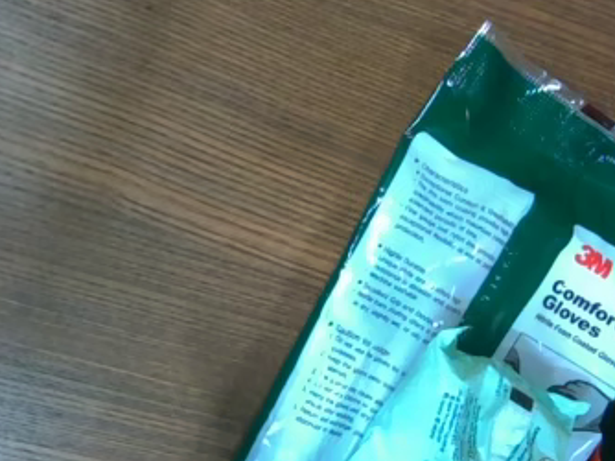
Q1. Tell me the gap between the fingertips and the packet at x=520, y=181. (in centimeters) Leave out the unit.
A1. 16.6

